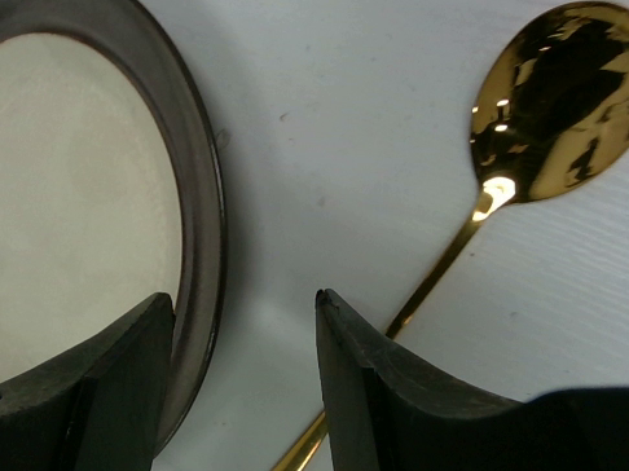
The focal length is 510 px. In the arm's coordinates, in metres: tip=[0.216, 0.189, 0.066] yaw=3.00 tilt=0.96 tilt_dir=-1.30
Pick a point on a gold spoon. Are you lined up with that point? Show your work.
Gold spoon: at (563, 101)
Going straight down, the gripper lands at: (300, 285)
Offset right in the picture ≈ 0.081 m
Offset up in the picture ≈ 0.054 m
Picture right, in the arm's axes = (cos(yaw), sin(yaw)) = (cos(3.00), sin(3.00)) = (-0.990, 0.141)
Picture up, in the arm's axes = (-sin(yaw), cos(yaw)) = (-0.141, -0.990)
Move = offset right * picture right + offset up * picture up = 0.081 * (-0.990, 0.141) + 0.054 * (-0.141, -0.990) = (-0.088, -0.042) m
New position = tip + move = (0.216, 0.189) + (-0.088, -0.042) = (0.128, 0.147) m
Distance to move = sqrt((-0.088)^2 + (-0.042)^2) = 0.098 m
Lined up (within 0.02 m)? 0.098 >= 0.02, so no
